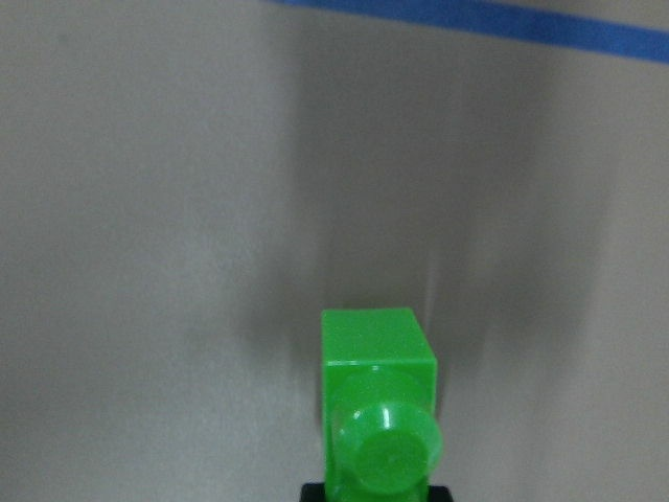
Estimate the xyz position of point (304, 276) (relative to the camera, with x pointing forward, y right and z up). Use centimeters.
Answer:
(17.3, -1.1, -1.0)

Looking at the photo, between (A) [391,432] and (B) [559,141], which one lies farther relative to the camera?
(B) [559,141]

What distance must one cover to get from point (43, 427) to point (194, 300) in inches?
2.94

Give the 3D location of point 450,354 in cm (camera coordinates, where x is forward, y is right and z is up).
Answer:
(18.3, 4.3, -4.0)

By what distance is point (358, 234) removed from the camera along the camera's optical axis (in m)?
0.17

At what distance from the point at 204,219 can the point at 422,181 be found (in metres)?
0.08

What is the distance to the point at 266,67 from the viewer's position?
16.0 cm

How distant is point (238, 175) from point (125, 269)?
51 millimetres

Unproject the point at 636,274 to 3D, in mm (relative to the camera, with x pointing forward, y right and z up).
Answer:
(182, 113, -9)

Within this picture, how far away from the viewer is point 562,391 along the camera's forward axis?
0.19 meters

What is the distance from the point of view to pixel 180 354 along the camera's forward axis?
0.576 feet

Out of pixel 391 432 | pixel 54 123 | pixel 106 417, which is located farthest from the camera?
pixel 106 417

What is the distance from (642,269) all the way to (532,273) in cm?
4.3

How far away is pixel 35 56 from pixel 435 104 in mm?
132

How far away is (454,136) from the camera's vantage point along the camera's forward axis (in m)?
0.17

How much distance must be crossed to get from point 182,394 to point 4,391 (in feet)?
0.21

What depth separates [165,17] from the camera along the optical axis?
156mm

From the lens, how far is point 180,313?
6.80 inches

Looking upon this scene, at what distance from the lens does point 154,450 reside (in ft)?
0.60

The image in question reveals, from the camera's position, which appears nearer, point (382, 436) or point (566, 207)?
point (382, 436)

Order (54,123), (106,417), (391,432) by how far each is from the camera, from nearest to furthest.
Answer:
(391,432), (54,123), (106,417)

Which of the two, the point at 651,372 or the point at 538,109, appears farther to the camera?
the point at 651,372

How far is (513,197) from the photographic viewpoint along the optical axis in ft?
0.57
